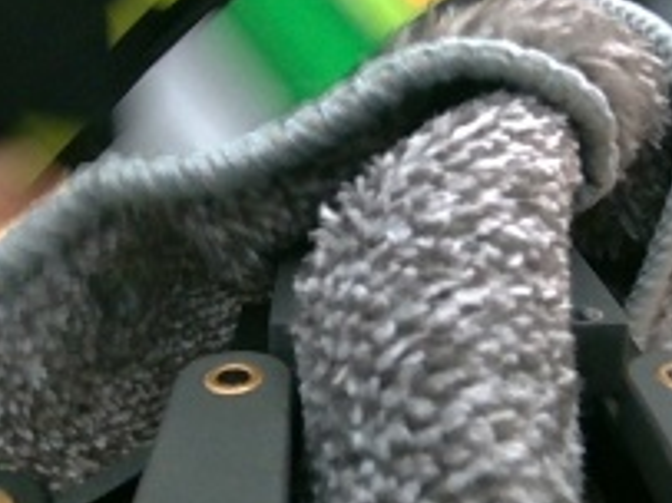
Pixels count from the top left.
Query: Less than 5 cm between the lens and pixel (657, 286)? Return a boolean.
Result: false
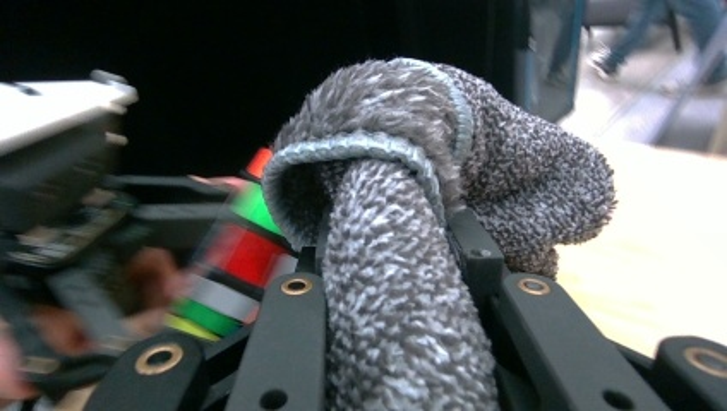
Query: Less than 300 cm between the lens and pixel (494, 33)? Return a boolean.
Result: true
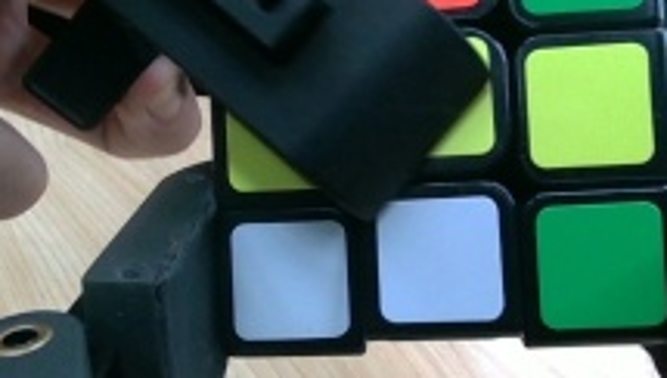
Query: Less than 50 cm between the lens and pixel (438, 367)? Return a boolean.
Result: true
